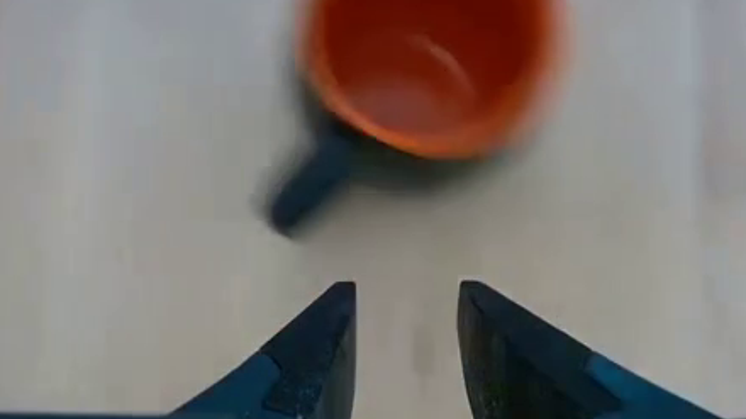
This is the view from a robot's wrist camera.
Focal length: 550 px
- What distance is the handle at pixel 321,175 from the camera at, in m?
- 0.282 m.
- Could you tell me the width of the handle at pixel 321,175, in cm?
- 2.4 cm.
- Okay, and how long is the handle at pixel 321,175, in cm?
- 5.9 cm.
